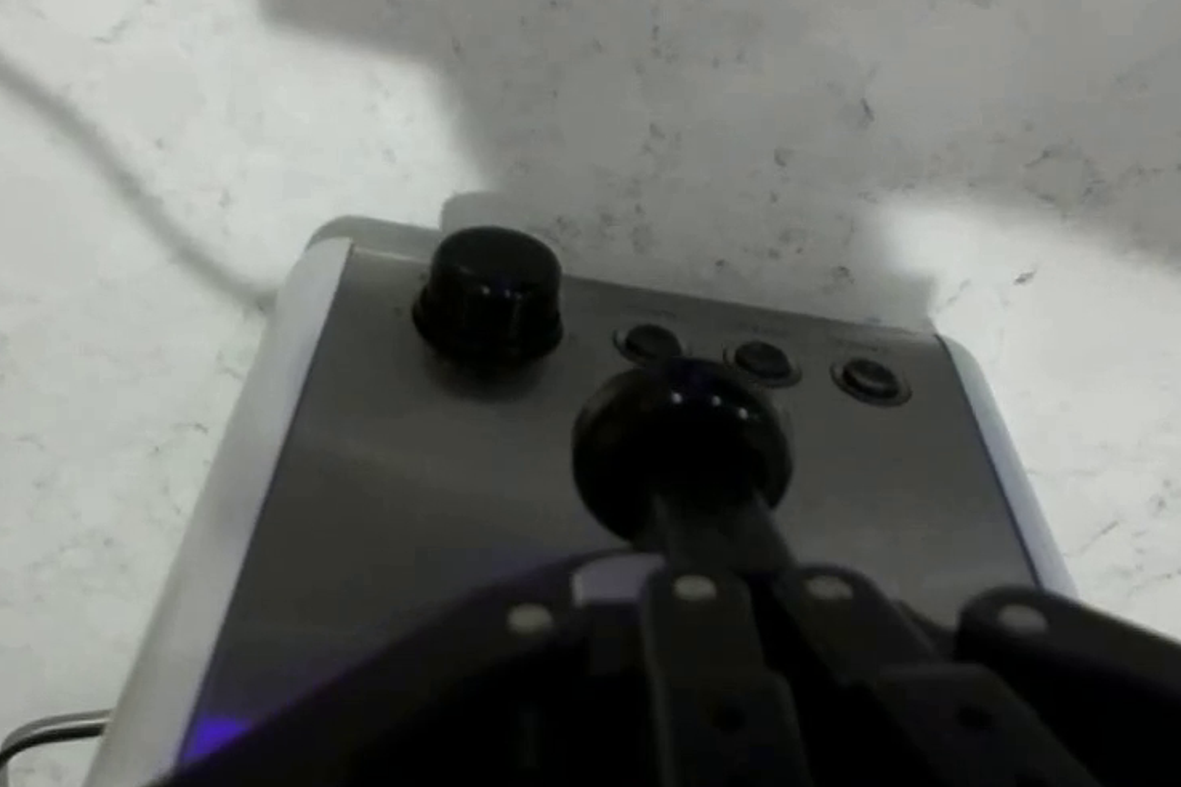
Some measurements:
grip width for the black dial:
1.1 inches
camera range to the black dial:
8.6 inches
d(the black dial at (491, 297), the black round press handle at (683, 446)):
2.5 inches
the black round press handle depth estimate:
6.6 inches
